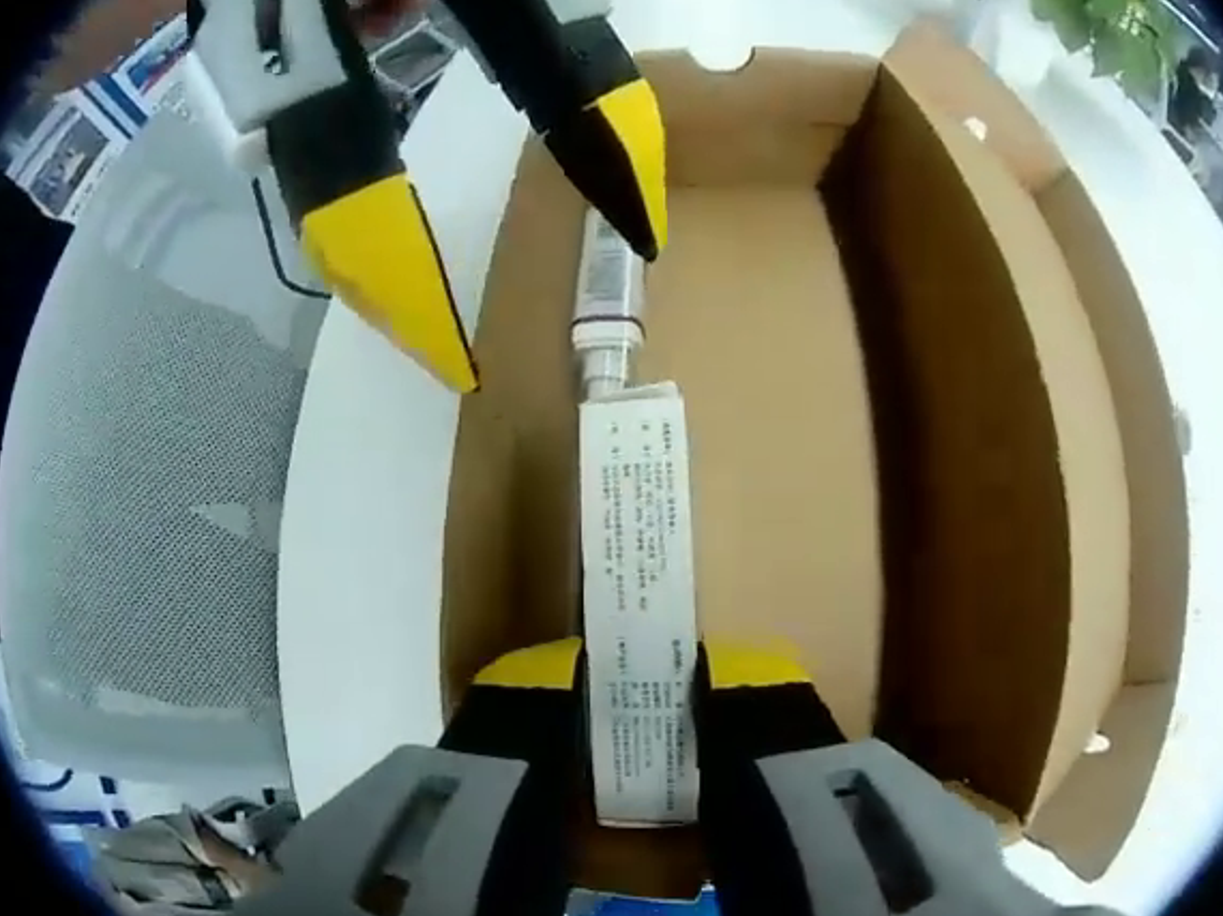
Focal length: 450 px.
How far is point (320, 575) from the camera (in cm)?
20.1
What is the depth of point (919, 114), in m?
0.116
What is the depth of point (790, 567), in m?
0.163
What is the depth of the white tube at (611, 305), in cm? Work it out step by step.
Real size ≈ 2.7 cm
Endpoints: (576, 304), (643, 306)
Size in pixels = √((643 - 576)² + (306 - 304)²) = 67 px
Depth = focal length × real size / size in pixels = 450 × 2.7 / 67 = 18.1 cm
